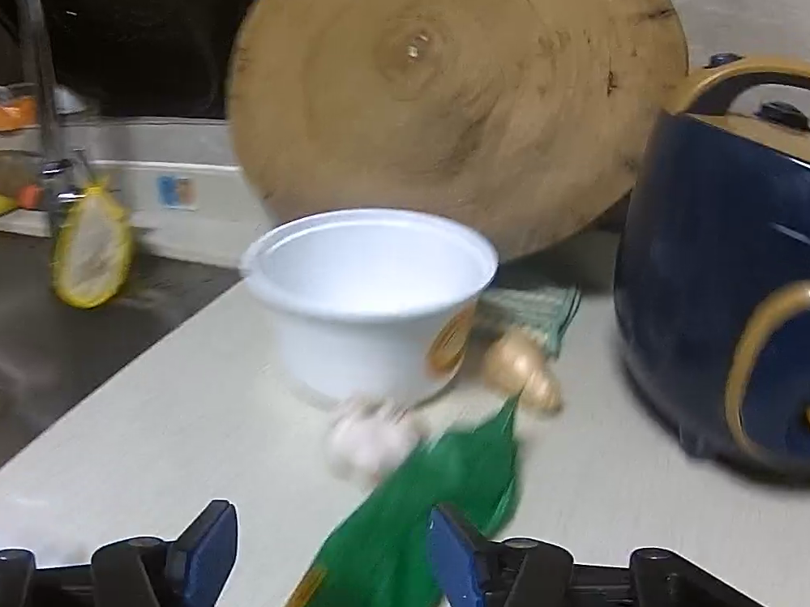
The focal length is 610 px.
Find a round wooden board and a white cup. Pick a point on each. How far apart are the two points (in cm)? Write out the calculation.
Round wooden board: at (460, 91), depth ≈ 40.8 cm
White cup: at (371, 318), depth ≈ 29.6 cm
Offset across the image ≈ 19.6 cm
Depth offset = 40.8 - 29.6 = 11.2 cm
Total distance = √(offset across the image² + depth offset²) = √(19.6² + 11.2²) = 22.6 cm
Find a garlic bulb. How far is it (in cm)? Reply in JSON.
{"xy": [367, 444], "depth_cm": 29.1}
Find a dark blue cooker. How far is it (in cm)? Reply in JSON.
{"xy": [785, 302], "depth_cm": 21.0}
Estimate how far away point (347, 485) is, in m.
0.304
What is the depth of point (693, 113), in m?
0.253
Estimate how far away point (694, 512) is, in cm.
27.2
